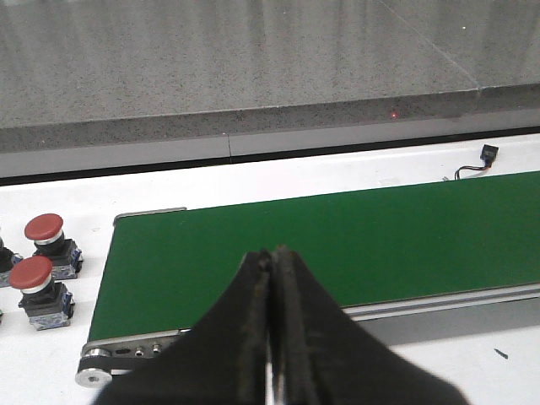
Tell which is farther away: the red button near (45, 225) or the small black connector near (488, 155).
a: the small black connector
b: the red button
a
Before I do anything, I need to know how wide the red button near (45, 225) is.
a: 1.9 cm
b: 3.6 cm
b
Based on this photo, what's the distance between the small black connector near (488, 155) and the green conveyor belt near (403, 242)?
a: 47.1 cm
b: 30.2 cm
b
